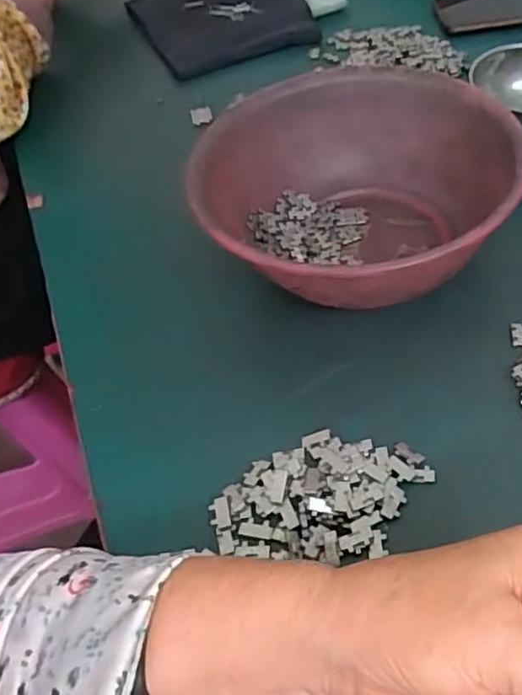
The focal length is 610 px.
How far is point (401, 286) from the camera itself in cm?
36.2

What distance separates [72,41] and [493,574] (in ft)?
2.624

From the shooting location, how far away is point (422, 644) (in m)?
0.186

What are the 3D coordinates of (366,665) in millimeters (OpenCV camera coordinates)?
(38, 109, 201)

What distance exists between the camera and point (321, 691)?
0.224m

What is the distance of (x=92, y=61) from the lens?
79.1 cm

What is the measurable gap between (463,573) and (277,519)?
0.459 feet

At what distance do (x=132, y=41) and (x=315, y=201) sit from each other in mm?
435

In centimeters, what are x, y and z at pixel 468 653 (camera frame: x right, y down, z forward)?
(6.7, 9.8, 18.0)

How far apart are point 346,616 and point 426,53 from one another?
586mm

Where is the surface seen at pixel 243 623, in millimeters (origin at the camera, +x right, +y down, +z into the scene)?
(-3, 102, 228)

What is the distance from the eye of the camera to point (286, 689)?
228 millimetres

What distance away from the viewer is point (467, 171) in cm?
44.5

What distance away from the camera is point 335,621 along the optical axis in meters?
0.210

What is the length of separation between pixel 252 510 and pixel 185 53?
0.542 meters

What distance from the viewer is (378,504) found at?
315 mm

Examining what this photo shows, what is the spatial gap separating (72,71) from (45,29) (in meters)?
0.075

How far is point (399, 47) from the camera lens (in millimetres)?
624
